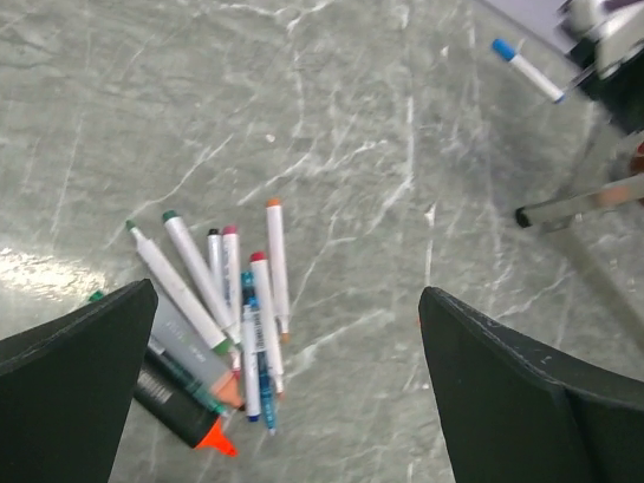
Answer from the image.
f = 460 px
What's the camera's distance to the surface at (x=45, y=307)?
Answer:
28.4 cm from the camera.
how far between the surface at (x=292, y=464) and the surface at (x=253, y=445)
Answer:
The distance is about 3.5 cm.
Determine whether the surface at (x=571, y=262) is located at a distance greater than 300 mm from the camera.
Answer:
yes
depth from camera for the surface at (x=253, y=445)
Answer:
It's roughly 33.1 cm from the lens.
